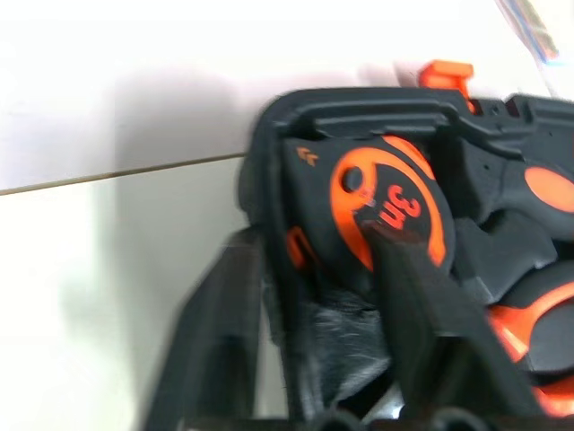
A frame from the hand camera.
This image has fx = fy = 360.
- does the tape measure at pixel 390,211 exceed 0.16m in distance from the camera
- No.
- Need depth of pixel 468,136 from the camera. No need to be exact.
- ~14cm.
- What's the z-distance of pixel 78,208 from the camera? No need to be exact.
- ~12cm.
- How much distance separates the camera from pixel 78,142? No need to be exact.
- ~12cm.
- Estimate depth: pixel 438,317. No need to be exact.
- ~6cm.
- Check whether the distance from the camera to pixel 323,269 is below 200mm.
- Yes.
